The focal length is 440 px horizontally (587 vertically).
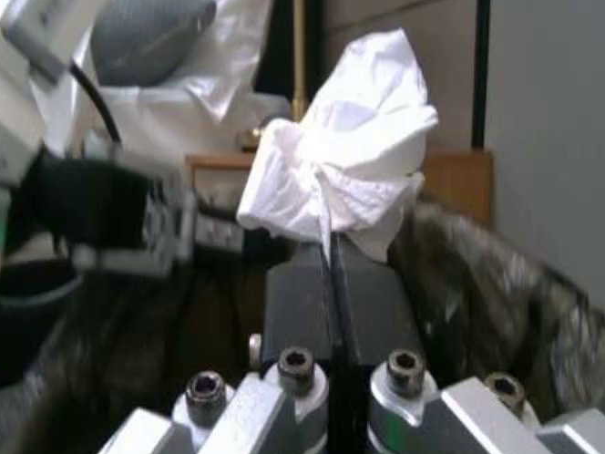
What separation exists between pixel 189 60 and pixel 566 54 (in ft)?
1.925

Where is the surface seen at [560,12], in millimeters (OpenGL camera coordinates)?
(323, 201, -575)

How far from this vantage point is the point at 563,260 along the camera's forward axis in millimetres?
605

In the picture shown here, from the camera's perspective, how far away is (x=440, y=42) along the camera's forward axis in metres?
0.710

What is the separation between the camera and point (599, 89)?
55.1 cm

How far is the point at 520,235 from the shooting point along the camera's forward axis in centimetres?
64.8

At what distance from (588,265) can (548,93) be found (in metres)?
0.176

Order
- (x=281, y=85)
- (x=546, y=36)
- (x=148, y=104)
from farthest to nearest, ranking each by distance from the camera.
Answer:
(x=281, y=85), (x=148, y=104), (x=546, y=36)

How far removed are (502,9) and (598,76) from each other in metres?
0.145

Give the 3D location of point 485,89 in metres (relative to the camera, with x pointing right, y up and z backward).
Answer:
(0.266, 0.149, -0.665)

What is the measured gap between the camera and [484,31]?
2.159 feet

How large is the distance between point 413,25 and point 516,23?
0.174 meters

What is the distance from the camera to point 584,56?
559 millimetres

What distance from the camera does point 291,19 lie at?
3.039 feet

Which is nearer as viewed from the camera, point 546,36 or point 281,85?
point 546,36

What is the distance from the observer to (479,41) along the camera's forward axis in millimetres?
663

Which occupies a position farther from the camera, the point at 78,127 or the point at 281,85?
the point at 281,85
